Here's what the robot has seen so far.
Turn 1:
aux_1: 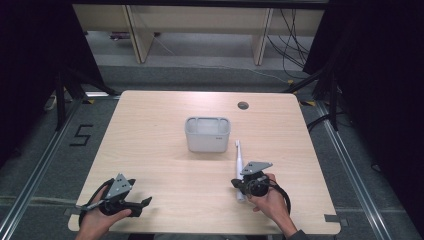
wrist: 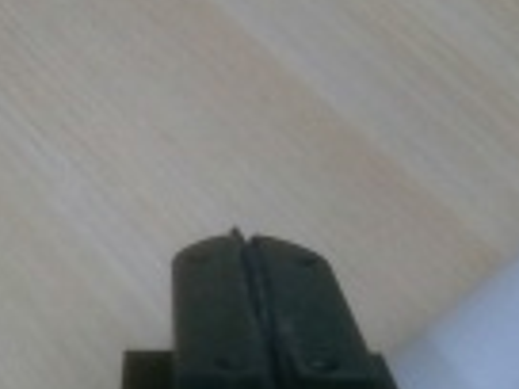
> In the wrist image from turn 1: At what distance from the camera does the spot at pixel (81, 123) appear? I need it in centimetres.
~15.3 centimeters.
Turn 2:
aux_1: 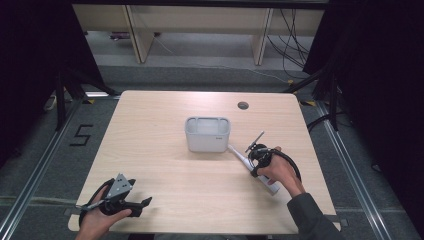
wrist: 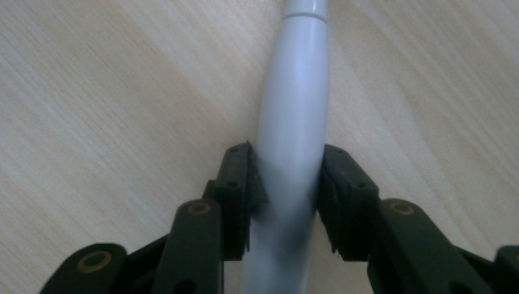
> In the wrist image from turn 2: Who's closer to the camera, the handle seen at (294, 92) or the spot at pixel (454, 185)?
The handle seen at (294, 92).
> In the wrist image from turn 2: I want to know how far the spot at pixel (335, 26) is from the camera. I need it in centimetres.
~11.0 centimeters.
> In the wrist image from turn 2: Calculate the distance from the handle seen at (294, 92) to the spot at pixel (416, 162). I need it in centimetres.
~7.3 centimeters.
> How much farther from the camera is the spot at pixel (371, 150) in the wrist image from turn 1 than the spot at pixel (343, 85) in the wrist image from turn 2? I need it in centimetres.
4.0 centimeters.
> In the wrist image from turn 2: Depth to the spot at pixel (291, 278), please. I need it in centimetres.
~8.6 centimeters.
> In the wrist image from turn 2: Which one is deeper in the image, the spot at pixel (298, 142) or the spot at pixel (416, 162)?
The spot at pixel (416, 162).
